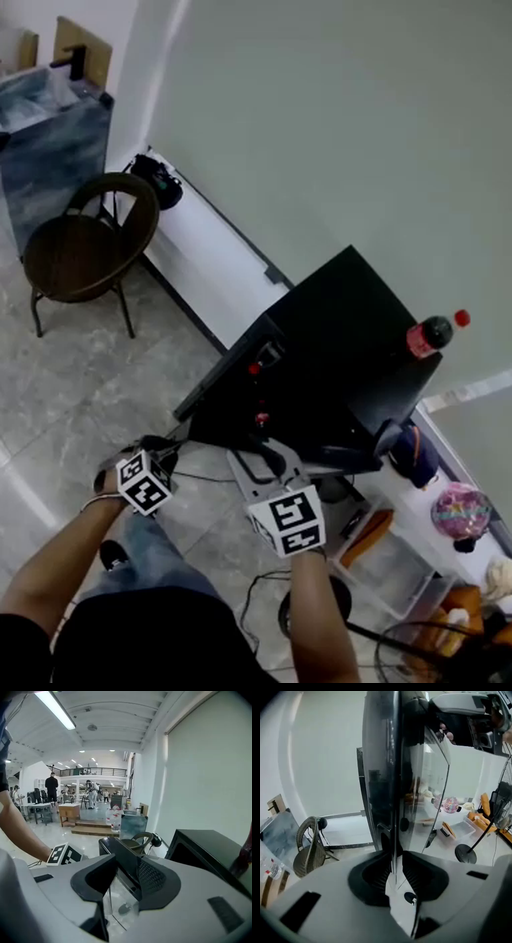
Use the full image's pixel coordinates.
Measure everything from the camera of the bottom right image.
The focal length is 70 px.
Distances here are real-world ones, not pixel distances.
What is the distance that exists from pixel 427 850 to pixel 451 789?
3.536 ft

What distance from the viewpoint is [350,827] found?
0.892m

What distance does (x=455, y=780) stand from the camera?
32.09 inches

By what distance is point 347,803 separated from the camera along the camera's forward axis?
927mm

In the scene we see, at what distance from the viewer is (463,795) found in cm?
99.4

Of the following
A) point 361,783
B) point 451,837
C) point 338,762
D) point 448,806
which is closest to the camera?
point 361,783

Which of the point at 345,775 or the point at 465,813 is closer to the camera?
the point at 345,775

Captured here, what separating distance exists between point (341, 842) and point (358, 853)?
0.922ft

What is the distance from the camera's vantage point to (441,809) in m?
1.051

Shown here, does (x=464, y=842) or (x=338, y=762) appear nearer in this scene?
(x=338, y=762)

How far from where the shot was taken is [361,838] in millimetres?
954

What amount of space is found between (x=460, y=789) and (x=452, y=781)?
0.983 feet

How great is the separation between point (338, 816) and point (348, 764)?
702mm

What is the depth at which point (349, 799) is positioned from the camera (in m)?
0.899

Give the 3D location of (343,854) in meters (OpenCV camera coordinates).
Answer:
(-0.618, 0.536, 0.962)

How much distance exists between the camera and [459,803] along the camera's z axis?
3.832 feet

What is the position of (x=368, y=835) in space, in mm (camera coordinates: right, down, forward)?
(-220, 235, 940)

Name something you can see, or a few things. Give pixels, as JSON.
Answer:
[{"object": "floor fan", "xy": [507, 797]}]
